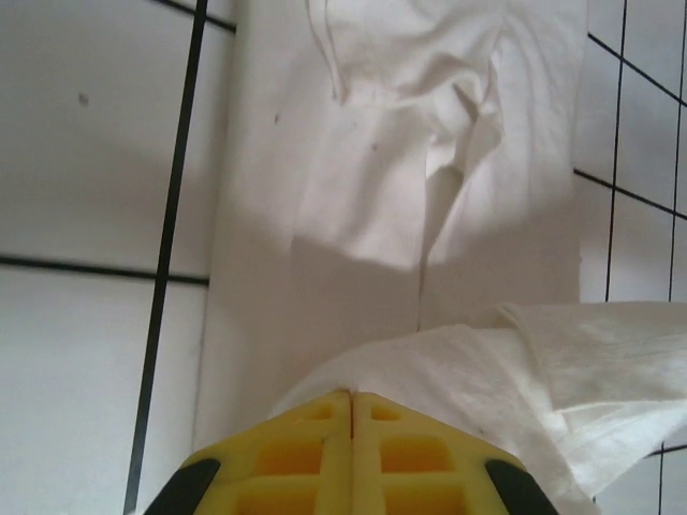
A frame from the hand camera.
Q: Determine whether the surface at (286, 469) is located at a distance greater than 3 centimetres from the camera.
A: Yes
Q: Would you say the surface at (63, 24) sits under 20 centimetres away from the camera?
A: Yes
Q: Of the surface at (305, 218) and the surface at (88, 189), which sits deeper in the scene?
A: The surface at (305, 218)
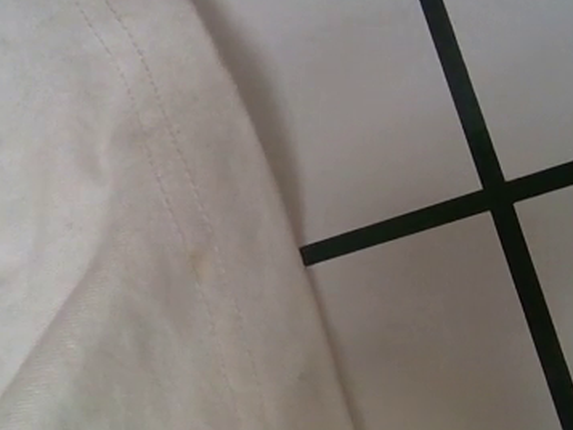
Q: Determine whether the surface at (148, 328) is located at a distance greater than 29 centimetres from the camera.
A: No
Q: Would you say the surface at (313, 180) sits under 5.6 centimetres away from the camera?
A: No
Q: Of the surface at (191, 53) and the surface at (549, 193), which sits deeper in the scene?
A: The surface at (191, 53)
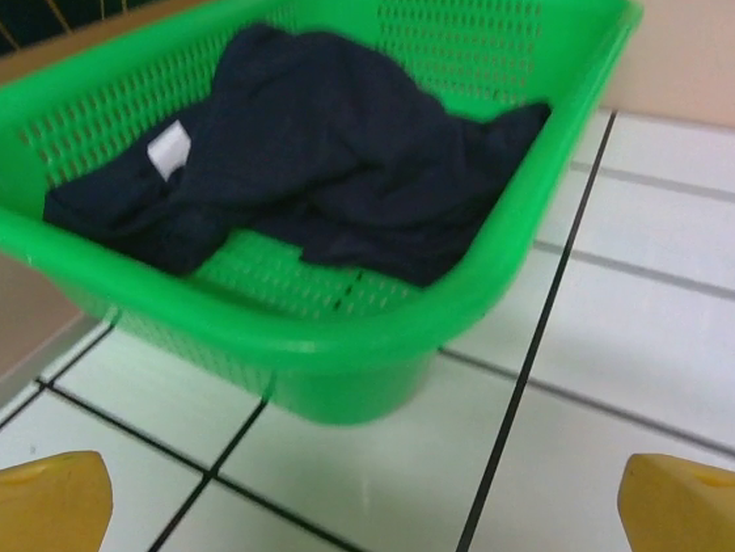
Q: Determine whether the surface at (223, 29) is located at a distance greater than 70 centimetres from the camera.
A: No
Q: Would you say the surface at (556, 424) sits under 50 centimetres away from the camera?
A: Yes
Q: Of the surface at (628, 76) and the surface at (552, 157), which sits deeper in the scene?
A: The surface at (628, 76)
